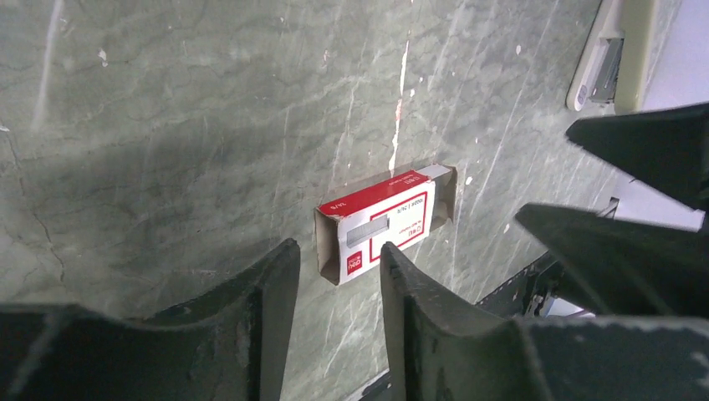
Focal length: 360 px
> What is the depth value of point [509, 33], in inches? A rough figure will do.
9 in
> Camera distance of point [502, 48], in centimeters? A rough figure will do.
23 cm
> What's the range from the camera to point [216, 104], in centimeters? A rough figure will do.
12 cm
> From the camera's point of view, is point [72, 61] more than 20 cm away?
nope
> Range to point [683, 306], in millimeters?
135 mm
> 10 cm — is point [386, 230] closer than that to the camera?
nope
